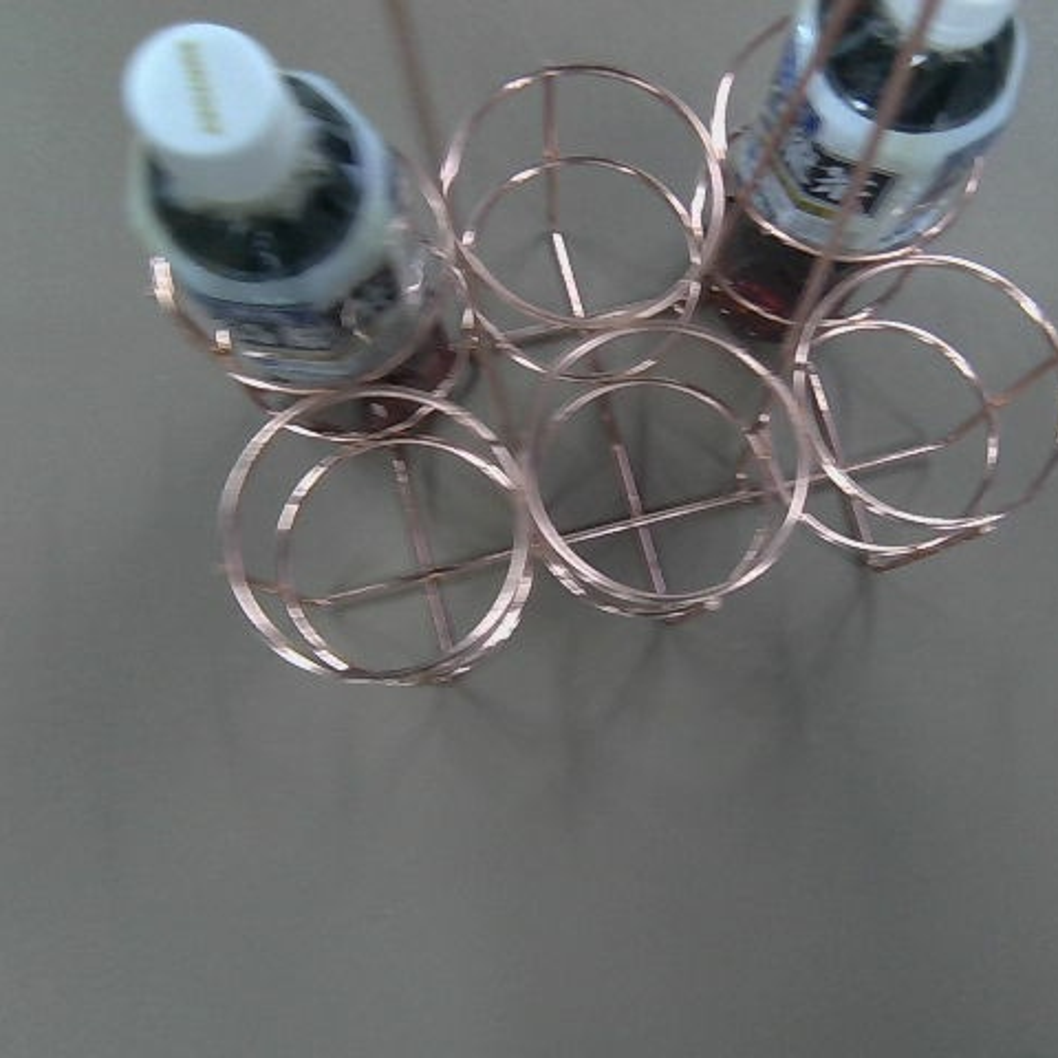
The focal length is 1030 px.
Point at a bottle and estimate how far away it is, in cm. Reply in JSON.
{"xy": [265, 188], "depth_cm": 22.4}
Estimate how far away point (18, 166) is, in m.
0.421
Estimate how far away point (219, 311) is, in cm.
25.4
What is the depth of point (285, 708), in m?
0.396
